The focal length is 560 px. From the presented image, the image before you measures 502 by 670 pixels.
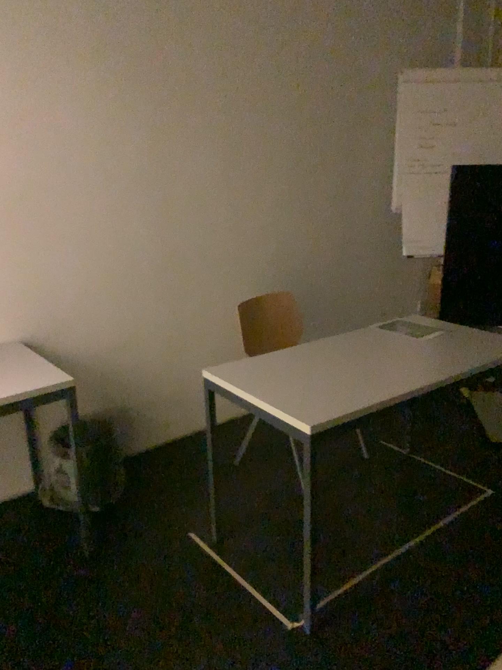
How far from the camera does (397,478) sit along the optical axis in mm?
2627

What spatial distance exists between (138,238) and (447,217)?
1.64 m

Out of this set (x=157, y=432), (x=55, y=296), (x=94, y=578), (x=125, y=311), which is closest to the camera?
(x=94, y=578)

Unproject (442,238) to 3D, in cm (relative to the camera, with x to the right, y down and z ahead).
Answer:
(112, -52, 327)

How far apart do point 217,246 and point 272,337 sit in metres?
0.60

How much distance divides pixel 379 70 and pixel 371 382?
2.40 metres

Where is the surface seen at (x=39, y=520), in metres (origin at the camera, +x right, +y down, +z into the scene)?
(-0.89, 0.82, 2.38)

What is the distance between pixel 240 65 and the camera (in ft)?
9.37

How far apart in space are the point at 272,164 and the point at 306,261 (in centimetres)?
63

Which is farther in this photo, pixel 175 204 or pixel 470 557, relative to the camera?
pixel 175 204

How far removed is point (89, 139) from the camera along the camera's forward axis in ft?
8.02

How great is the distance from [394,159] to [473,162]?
453 mm

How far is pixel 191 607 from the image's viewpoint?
1.90 m

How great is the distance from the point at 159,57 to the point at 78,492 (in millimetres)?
1974

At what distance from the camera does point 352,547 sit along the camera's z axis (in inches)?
85.1

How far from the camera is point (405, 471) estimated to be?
8.83ft

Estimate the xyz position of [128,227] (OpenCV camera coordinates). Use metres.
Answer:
(-0.57, -0.47, 2.64)

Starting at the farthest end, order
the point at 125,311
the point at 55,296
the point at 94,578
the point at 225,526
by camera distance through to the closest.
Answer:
the point at 125,311 > the point at 55,296 > the point at 225,526 > the point at 94,578

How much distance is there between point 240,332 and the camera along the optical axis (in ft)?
9.25

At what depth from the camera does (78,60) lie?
2350 mm

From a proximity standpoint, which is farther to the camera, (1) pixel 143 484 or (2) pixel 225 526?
(1) pixel 143 484

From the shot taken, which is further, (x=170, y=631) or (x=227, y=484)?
(x=227, y=484)

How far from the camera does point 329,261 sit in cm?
355
